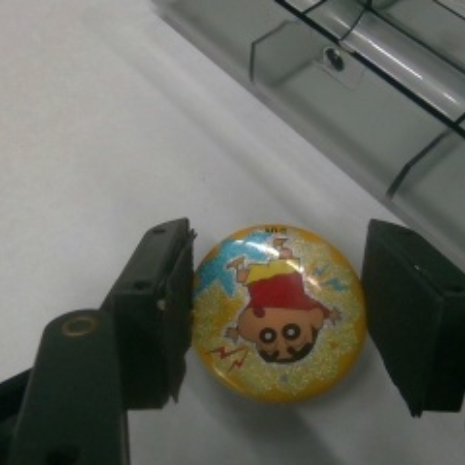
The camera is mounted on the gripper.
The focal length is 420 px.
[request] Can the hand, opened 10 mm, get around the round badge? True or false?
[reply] False
